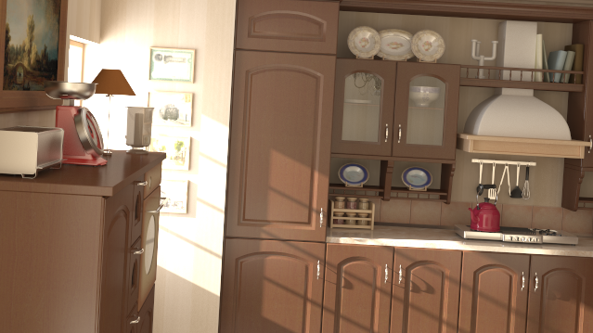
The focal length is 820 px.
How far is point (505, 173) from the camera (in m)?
5.433
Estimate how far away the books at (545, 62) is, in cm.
533.8
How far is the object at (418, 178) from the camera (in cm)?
533.4
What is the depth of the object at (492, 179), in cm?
543.7
